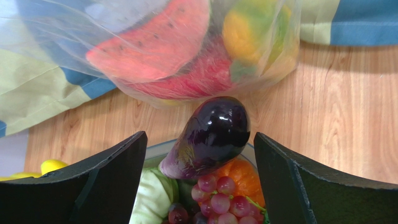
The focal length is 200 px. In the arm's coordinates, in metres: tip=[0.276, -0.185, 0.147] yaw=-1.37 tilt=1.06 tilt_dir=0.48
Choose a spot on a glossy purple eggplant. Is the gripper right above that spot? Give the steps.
Glossy purple eggplant: pixel (212, 135)
Going straight down, the gripper lands at: (200, 139)
Offset right in the image ≈ 0.017 m
Offset up in the image ≈ 0.003 m
Image right, in the arm's axes = (cos(yaw), sin(yaw)) = (cos(-1.37), sin(-1.37)) = (0.199, -0.980)
Image up, in the arm's axes = (-sin(yaw), cos(yaw)) = (0.980, 0.199)
Move = offset right · image right + offset up · image up = 0.017 · (0.199, -0.980) + 0.003 · (0.980, 0.199) = (0.006, -0.016) m
New position = tip + move = (0.276, -0.185) + (0.006, -0.016) = (0.282, -0.201) m
Distance to move = √(0.006² + (-0.016)²) = 0.017 m
Lined up (within 0.02 m)? 0.017 < 0.02, so yes
